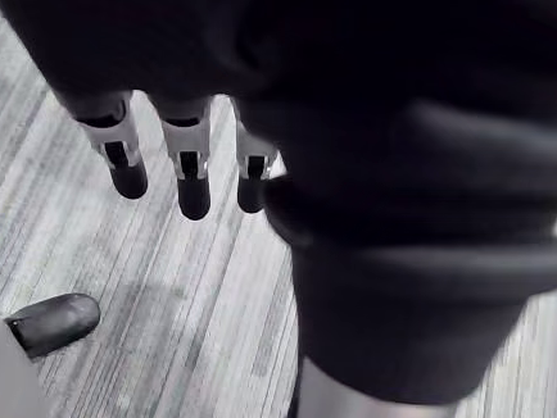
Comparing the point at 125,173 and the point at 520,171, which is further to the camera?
the point at 125,173

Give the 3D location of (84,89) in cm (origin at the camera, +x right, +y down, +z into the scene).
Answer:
(-4.1, -2.5, 8.3)

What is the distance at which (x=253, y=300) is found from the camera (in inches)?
25.22

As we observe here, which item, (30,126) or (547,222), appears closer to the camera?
(547,222)

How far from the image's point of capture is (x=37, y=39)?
0.231 ft

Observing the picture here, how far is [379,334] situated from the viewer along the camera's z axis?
0.081 m

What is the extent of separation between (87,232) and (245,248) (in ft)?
0.839

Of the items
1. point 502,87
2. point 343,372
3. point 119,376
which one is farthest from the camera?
point 119,376

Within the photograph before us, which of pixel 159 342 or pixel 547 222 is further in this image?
pixel 159 342

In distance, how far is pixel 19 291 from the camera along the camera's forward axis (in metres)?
0.532

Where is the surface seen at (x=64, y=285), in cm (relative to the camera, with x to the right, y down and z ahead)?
(-32.5, 11.5, 55.4)

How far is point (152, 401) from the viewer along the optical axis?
0.538 m

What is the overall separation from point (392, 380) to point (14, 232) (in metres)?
0.625

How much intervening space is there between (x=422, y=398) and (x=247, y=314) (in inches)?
22.31

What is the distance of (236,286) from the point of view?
63.7cm

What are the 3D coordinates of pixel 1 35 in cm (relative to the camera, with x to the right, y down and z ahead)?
(-44.0, -27.5, 61.6)

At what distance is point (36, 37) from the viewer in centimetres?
7.0

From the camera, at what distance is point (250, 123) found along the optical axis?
0.253 ft

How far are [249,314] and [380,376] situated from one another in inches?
22.38

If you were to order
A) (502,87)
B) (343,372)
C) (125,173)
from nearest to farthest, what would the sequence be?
1. (502,87)
2. (343,372)
3. (125,173)

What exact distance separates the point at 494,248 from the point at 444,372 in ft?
0.110

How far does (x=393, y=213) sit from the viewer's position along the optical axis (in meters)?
0.069

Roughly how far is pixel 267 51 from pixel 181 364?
59.1 centimetres
